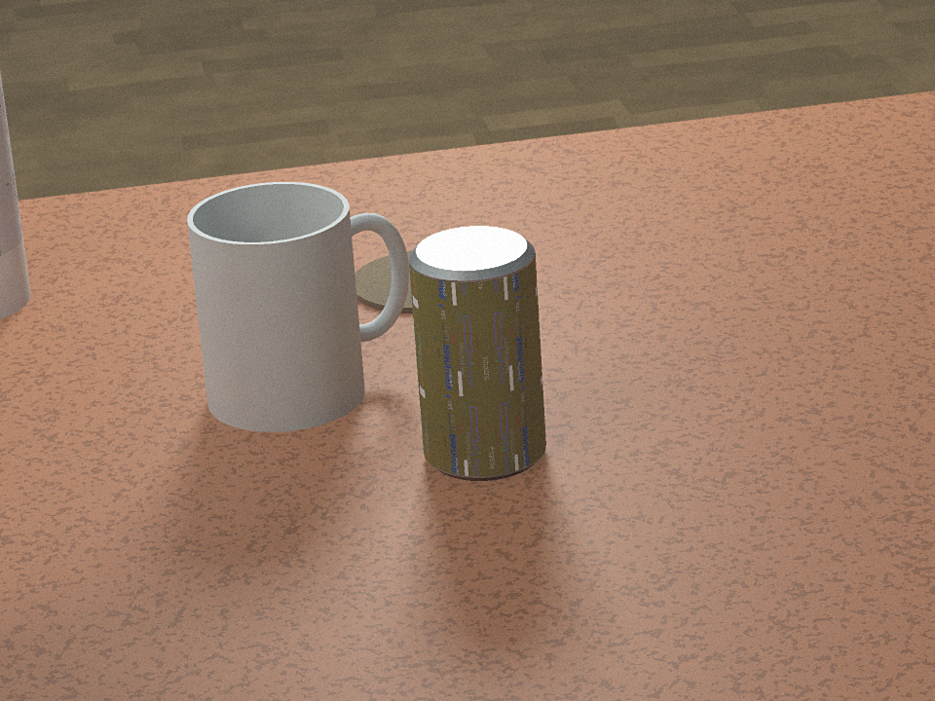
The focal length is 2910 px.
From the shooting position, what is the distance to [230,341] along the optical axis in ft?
5.225

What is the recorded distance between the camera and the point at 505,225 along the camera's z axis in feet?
6.088

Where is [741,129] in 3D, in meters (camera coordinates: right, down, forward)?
(0.187, -0.151, 1.983)

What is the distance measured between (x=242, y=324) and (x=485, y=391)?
154 millimetres

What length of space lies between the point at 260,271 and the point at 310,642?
250mm

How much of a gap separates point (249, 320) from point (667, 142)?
1.574 feet

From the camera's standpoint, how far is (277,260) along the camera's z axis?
156.5 cm

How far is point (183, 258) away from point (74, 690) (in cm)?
51.4

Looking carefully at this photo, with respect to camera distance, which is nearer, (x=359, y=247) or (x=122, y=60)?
(x=359, y=247)

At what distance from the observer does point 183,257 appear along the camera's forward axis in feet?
6.040

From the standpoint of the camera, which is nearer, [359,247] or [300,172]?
[359,247]

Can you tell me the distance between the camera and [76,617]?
1437mm

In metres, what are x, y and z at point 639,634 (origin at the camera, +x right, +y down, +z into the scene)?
(0.082, 0.136, 1.389)

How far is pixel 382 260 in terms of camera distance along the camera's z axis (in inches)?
71.13

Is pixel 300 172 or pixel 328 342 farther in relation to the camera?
pixel 300 172

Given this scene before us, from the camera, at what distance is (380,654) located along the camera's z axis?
4.550 feet

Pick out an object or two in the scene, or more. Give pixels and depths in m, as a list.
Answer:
- can [478,352]: 1.504 m

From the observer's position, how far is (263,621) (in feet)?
4.665
